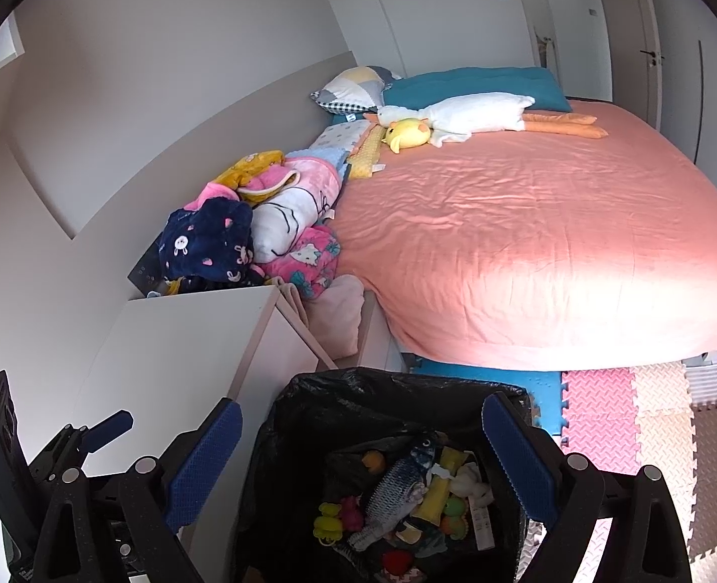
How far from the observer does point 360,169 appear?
117.0cm

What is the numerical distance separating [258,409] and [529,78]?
189.9 centimetres

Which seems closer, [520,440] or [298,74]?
[520,440]

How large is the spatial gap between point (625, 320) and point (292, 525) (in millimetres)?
899

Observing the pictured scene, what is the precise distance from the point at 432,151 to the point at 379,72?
0.901m

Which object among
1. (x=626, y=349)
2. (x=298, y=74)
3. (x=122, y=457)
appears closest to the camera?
(x=122, y=457)

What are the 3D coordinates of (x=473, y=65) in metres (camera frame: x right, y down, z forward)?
(0.953, -1.945, 1.955)

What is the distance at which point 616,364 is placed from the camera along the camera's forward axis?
70.4cm

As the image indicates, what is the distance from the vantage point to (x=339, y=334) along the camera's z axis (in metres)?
0.692

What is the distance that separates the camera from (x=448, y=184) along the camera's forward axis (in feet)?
3.182

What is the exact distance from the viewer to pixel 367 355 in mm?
733

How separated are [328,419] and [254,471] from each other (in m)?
0.149

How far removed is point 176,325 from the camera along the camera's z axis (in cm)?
44.3

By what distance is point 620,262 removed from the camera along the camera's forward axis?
56.2 centimetres

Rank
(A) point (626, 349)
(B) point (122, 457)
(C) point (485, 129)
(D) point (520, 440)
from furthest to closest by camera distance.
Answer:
1. (C) point (485, 129)
2. (A) point (626, 349)
3. (B) point (122, 457)
4. (D) point (520, 440)

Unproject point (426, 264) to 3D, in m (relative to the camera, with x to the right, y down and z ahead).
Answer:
(0.171, -0.068, 0.761)

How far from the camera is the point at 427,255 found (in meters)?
0.775

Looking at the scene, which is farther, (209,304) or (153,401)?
(209,304)

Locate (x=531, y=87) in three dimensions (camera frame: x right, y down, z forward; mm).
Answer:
(895, -1095, 1159)

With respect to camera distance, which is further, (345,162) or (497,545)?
(345,162)

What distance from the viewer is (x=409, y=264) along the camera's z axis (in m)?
0.776

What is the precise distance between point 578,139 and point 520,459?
1446 millimetres

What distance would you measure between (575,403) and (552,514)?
40.05 inches
